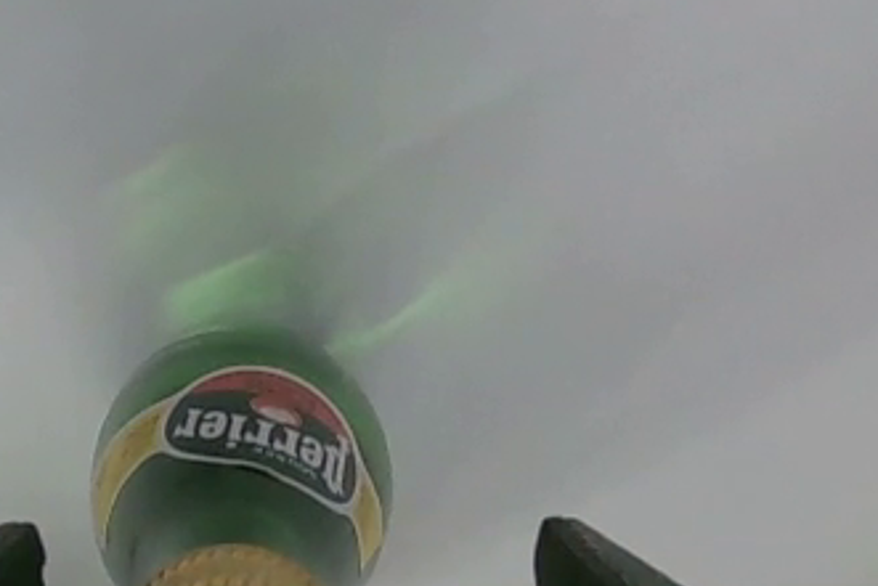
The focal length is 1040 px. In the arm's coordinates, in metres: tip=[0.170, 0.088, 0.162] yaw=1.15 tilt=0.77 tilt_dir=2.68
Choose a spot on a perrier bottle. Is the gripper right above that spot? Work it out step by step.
Perrier bottle: at (240, 460)
Spot straight below the gripper: (285, 539)
Gap right in the image ~ -0.007 m
Gap up in the image ~ 0.010 m
Image right, in the arm's axes = (cos(yaw), sin(yaw)) = (cos(1.15), sin(1.15)) = (0.408, 0.913)
Image up, in the arm's axes = (-sin(yaw), cos(yaw)) = (-0.913, 0.408)
Move = gap right * image right + gap up * image up = -0.007 * (0.408, 0.913) + 0.010 * (-0.913, 0.408) = (-0.012, -0.002) m
Target = tip + move = (0.170, 0.088) + (-0.012, -0.002) = (0.158, 0.086) m
Length of the move = sqrt((-0.012)**2 + (-0.002)**2) = 0.012 m
Lined up (within 0.02 m)? 0.012 < 0.02, so yes
